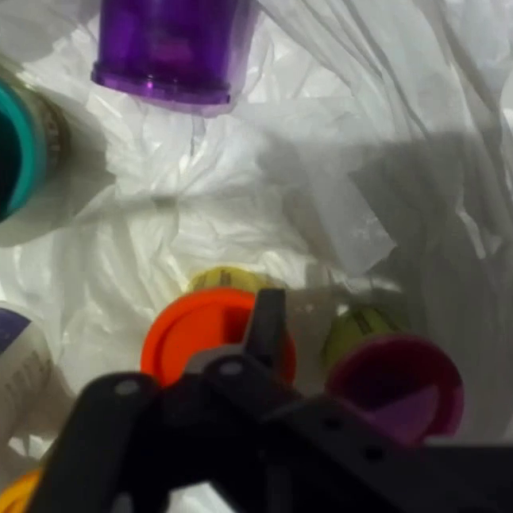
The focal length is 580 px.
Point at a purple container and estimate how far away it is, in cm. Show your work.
Position in the image: (168, 24)
Edges: (100, 13), (251, 28)
Size in the image = sqrt((251 - 100)^2 + (28 - 13)^2) = 152 px
Actual size ≈ 5.0 cm
Depth = focal length * actual size / size in the image = 580 * 5.0 / 152 = 19.1 cm
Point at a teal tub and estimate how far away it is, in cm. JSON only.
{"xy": [26, 144], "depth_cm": 17.0}
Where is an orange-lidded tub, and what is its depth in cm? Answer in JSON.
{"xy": [192, 334], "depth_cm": 19.3}
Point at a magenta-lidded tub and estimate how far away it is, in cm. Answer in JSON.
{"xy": [406, 385], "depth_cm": 20.8}
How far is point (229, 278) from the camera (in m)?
0.219
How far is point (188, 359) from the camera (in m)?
0.193
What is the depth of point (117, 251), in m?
0.226
